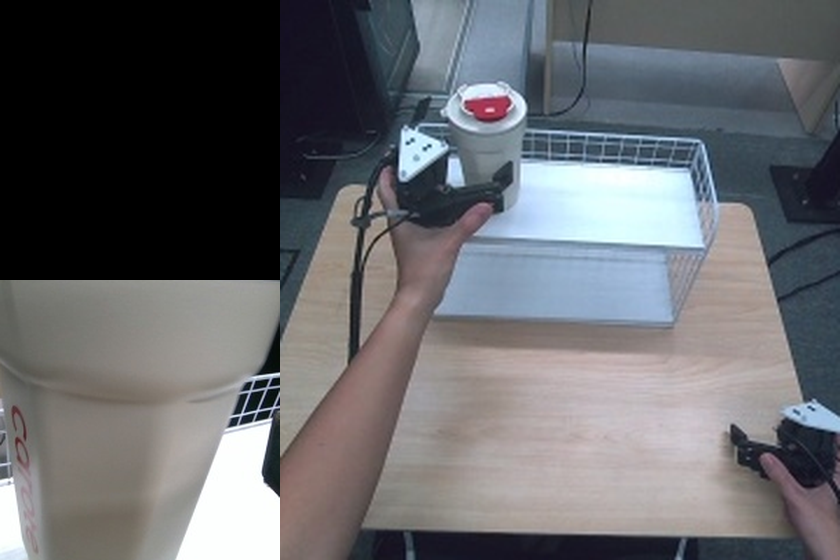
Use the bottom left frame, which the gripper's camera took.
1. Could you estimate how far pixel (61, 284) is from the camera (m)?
0.058 m
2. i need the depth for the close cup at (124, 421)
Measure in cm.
7.6 cm
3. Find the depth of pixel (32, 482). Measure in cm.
9.6 cm
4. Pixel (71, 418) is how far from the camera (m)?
0.076 m
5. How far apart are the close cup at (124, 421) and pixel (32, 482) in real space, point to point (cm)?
4.2 cm
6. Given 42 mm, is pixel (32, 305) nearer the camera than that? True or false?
False
